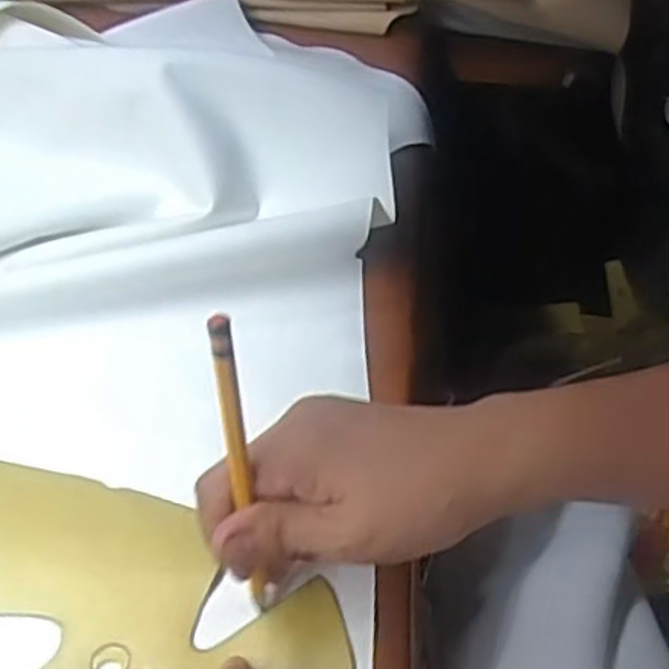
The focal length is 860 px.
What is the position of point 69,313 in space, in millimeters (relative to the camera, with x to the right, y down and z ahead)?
(-150, -12, 496)

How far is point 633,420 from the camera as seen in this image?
357mm

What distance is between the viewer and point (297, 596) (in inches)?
15.40

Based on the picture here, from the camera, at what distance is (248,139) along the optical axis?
0.565 m

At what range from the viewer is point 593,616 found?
19.82 inches

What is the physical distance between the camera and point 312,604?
38.9 cm

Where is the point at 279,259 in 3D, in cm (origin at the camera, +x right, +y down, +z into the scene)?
(-3.3, -4.5, 51.1)

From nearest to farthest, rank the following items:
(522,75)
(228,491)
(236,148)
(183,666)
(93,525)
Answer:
(228,491), (183,666), (93,525), (236,148), (522,75)

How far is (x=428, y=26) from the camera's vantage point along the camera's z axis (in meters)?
0.812

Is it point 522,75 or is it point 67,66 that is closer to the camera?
point 67,66

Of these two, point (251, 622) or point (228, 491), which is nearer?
point (228, 491)

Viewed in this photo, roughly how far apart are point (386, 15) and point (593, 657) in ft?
1.745

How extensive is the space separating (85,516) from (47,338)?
0.388 ft

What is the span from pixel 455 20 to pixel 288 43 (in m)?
0.185

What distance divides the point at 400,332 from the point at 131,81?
0.246 metres

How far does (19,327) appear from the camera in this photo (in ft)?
1.614

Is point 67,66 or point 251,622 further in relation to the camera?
point 67,66

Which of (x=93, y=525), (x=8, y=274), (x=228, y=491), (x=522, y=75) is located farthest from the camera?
(x=522, y=75)

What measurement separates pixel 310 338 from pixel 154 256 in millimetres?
101

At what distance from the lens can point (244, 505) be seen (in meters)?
0.340

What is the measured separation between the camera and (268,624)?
38.4cm

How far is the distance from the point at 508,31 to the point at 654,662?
56.1cm

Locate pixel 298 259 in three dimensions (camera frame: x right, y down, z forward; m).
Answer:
(-0.021, -0.045, 0.513)
